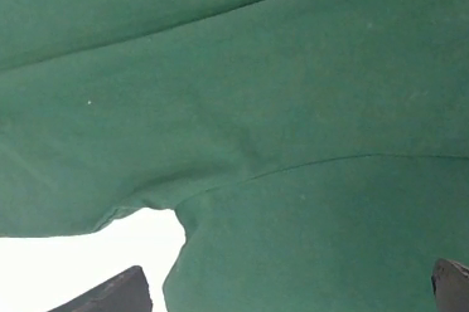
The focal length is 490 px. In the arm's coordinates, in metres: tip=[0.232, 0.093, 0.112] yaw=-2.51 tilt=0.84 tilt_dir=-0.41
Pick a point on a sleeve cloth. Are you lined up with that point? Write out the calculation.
Sleeve cloth: at (270, 57)
Where the gripper would land if it went straight down: (398, 215)
Error right in the picture ≈ -0.069 m
Error up in the picture ≈ 0.078 m
Picture right, in the arm's axes = (cos(yaw), sin(yaw)) = (cos(-2.51), sin(-2.51)) = (-0.807, -0.590)
Picture up, in the arm's axes = (-sin(yaw), cos(yaw)) = (0.590, -0.807)
Move = error right × picture right + error up × picture up = -0.069 × (-0.807, -0.590) + 0.078 × (0.590, -0.807) = (0.102, -0.022) m
New position = tip + move = (0.232, 0.093) + (0.102, -0.022) = (0.334, 0.071) m
Length of the move = √(0.102² + (-0.022)²) = 0.104 m
Lined up (within 0.02 m)? 0.104 ≥ 0.02, so no
